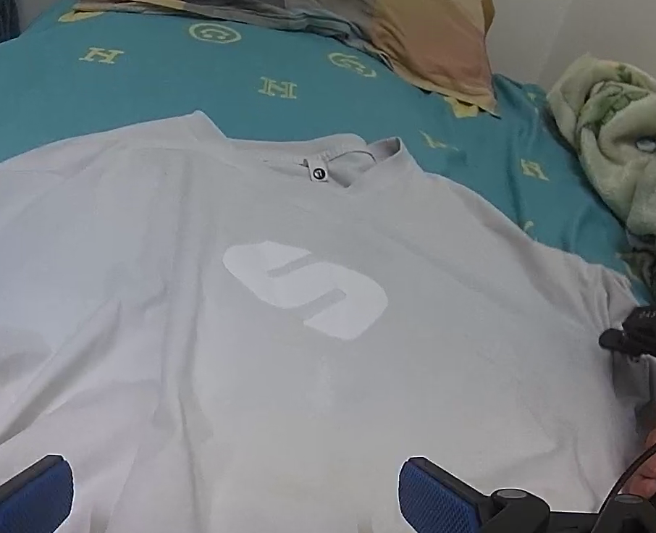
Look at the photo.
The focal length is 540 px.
- Need to know how much deeper the point at (535, 40) is than the point at (628, 80). Tell me briefly.
- Around 18.7 inches deeper.
- the point at (336, 36) vs the point at (596, 176), which is further away
Answer in a sentence.
- The point at (336, 36) is the more distant one.
- Report the depth value at the point at (587, 140). Answer in a sentence.
- It's 28.9 inches away.
- Estimate depth: the point at (54, 284). Answer in a sentence.
- The camera is 10.3 inches from the point at (54, 284).
- Let me know the depth of the point at (143, 328). Tell me briefly.
- About 10.0 inches.
